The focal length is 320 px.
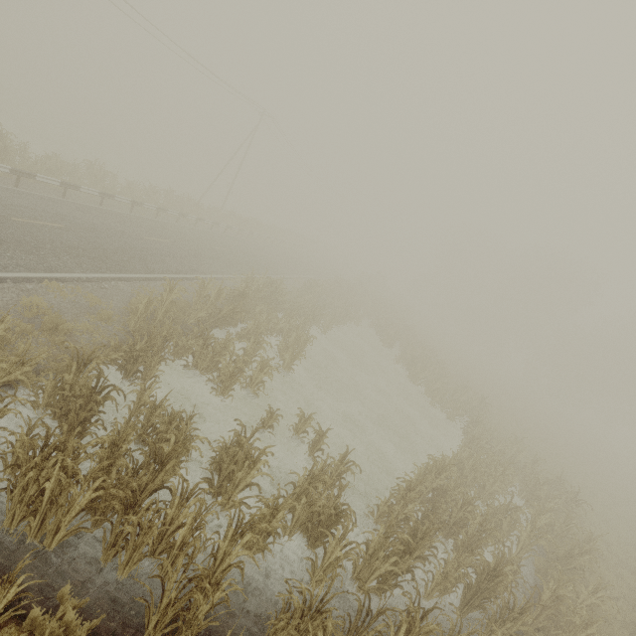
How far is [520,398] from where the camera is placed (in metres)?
34.5

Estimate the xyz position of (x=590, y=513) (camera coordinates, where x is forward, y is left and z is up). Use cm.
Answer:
(1619, -1389, -994)

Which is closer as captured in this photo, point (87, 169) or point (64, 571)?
point (64, 571)

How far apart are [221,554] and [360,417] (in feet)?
33.6

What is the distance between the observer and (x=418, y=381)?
2134 centimetres

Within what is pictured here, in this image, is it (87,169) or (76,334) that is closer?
(76,334)

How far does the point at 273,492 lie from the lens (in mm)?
8266

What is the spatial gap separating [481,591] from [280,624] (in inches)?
220

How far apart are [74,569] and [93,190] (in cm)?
1853

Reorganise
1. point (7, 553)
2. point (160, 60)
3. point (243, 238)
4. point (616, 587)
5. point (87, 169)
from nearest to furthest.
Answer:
point (7, 553), point (616, 587), point (87, 169), point (243, 238), point (160, 60)

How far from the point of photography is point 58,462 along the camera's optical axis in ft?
15.2

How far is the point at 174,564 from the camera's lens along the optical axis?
16.9 ft

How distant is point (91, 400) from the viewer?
635 cm

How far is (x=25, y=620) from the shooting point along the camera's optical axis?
4094mm

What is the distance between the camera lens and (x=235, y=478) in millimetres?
6727

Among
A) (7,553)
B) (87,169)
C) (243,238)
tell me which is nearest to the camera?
(7,553)

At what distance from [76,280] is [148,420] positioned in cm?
666

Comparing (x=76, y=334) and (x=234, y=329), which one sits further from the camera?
(x=234, y=329)

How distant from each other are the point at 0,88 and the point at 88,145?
41.3 ft
